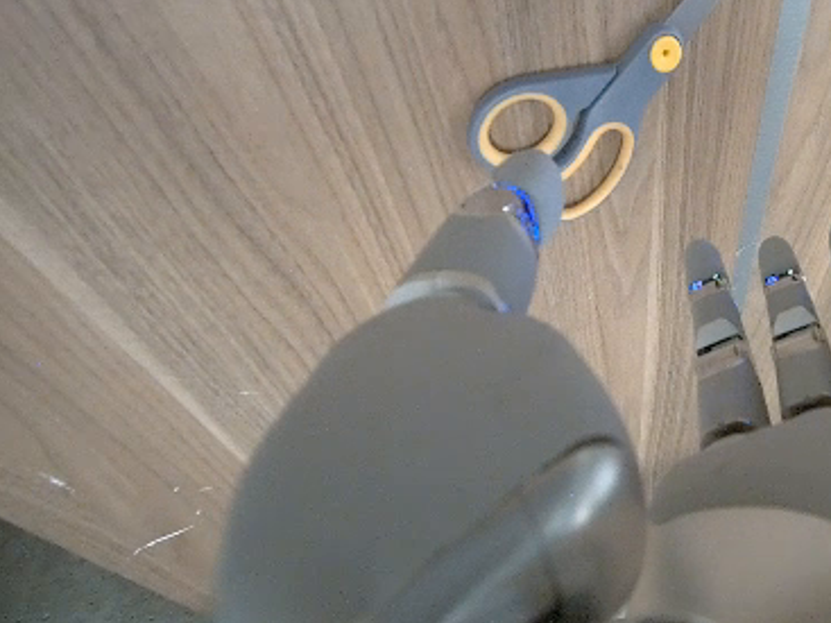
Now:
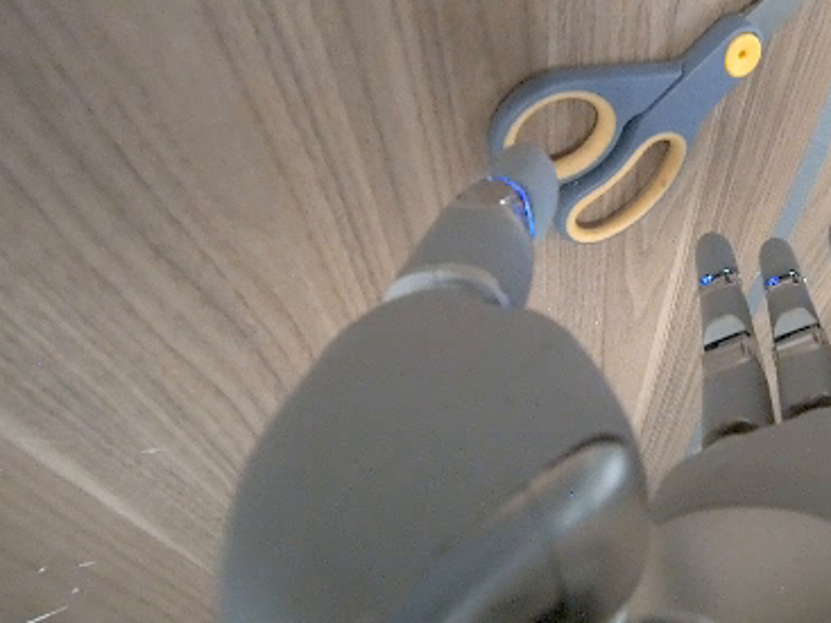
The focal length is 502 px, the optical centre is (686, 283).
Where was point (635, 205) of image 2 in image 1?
[602, 187]
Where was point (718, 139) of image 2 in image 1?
[668, 127]
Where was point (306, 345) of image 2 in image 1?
[349, 310]
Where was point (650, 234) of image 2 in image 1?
[624, 215]
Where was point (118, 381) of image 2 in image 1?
[220, 333]
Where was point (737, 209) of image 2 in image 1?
[701, 190]
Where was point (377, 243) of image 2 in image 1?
[394, 224]
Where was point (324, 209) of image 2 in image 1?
[352, 196]
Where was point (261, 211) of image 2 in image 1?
[308, 199]
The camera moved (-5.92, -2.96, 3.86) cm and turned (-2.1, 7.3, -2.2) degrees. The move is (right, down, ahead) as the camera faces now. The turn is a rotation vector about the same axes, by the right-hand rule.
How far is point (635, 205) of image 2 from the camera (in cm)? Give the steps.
In image 1: (602, 187)
Lens distortion: small
Corrected for the turn = (602, 187) rotated by (2.1, -7.3, 2.2) degrees = (538, 160)
Shift in x = 538 - 635 = -97 px
Pixels from centre = 538 - 686 = -148 px
Depth = (focal length * move right - pixels from centre * move ahead) / shift = (502 * (-5.92) - (-148) * 3.86) / (-97) = (-2971.84 - (-571.28)) / (-97) = -2400.56 / (-97) = 24.7 cm
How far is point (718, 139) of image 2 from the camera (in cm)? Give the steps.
In image 1: (668, 127)
Lens distortion: small, but non-square pixels can throw off triangulation
Estimated depth ≈ 24.8 cm
